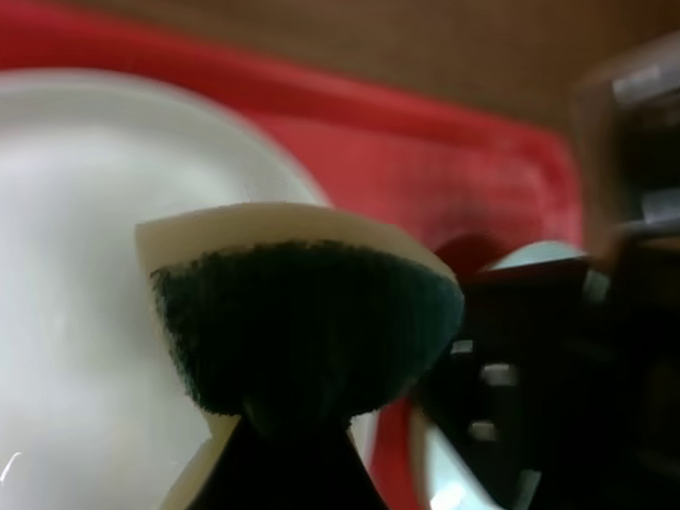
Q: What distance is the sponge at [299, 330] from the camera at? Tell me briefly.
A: It's about 7.5 cm away.
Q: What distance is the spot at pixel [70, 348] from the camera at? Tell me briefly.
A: It's about 13.5 cm away.
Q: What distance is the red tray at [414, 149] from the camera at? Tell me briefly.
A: It's about 24.1 cm away.
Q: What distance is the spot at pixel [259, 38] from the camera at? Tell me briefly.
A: It's about 18.2 cm away.
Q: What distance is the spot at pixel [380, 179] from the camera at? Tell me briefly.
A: It's about 22.5 cm away.
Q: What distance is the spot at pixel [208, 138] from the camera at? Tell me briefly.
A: It's about 16.5 cm away.
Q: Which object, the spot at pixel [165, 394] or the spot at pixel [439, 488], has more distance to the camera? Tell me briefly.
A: Farther: the spot at pixel [439, 488]
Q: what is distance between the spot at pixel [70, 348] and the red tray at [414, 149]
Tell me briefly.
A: That's roughly 17.4 cm.
